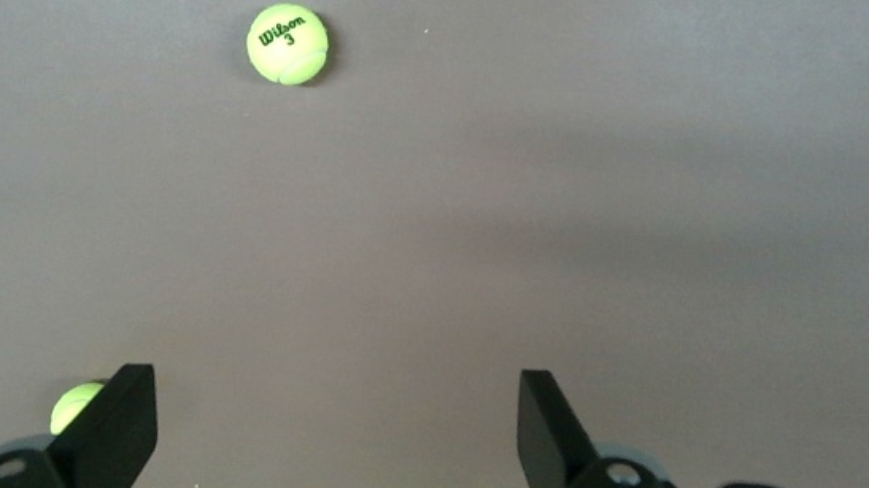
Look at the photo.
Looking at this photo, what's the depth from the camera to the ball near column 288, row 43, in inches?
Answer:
Close to 20.0 inches.
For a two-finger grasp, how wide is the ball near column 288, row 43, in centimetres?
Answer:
Around 6.9 centimetres, I'd say.
